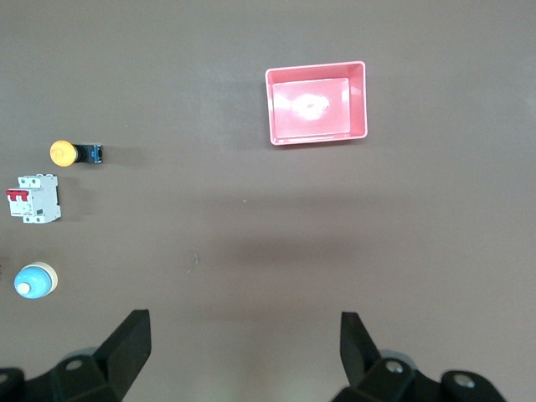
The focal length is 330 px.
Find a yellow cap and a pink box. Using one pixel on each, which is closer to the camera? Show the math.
Yellow cap: at (64, 154), depth ≈ 48.0 cm
Pink box: at (316, 102), depth ≈ 53.6 cm
Comparison: 48.0 < 53.6
Closer: yellow cap
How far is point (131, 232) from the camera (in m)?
0.582
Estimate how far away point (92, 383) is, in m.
0.097
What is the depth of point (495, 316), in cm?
60.4
